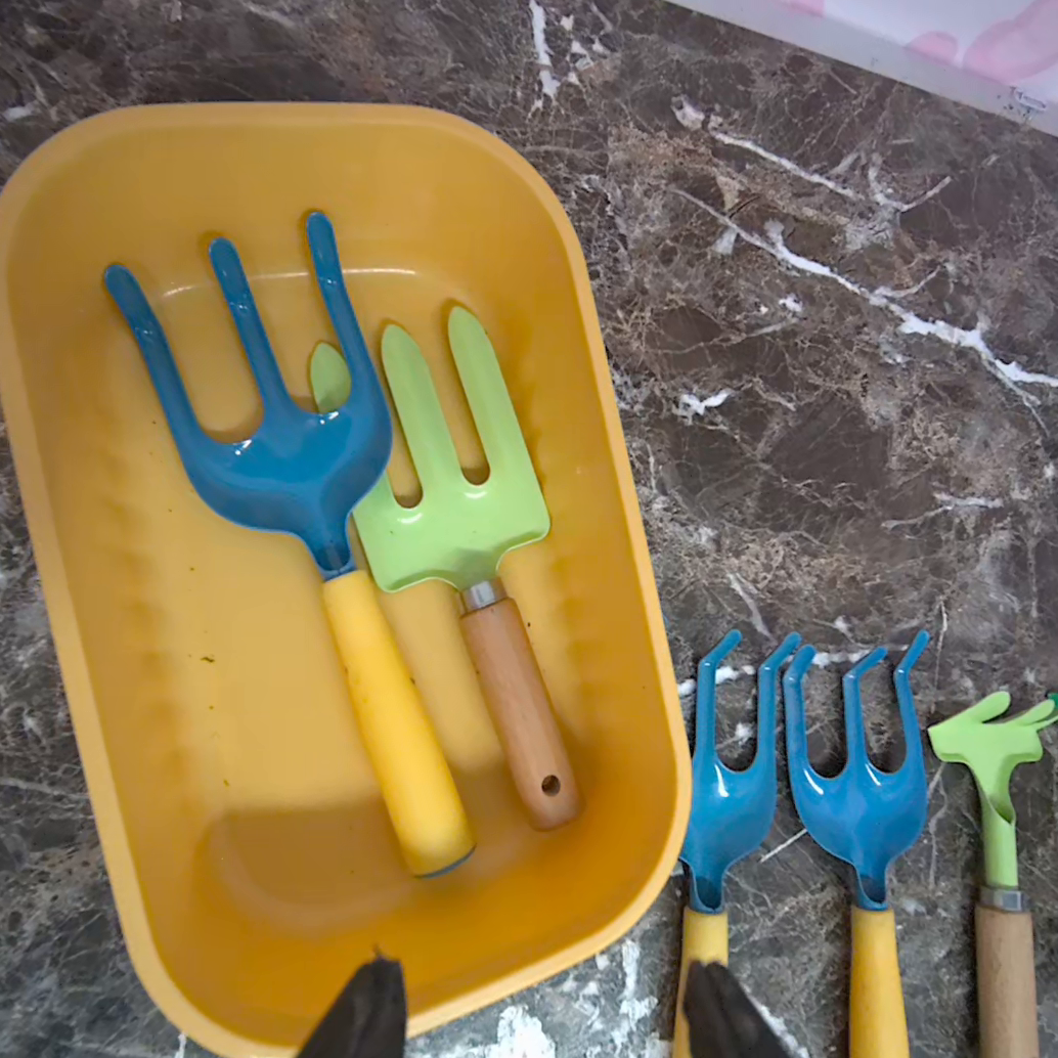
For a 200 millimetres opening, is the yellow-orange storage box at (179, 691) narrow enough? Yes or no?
yes
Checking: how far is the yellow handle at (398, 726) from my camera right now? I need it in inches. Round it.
approximately 9 inches
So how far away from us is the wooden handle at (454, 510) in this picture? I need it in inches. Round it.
approximately 10 inches
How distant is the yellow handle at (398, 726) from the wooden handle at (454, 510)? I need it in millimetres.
approximately 77 millimetres
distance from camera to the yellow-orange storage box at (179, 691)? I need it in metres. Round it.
approximately 0.23 metres
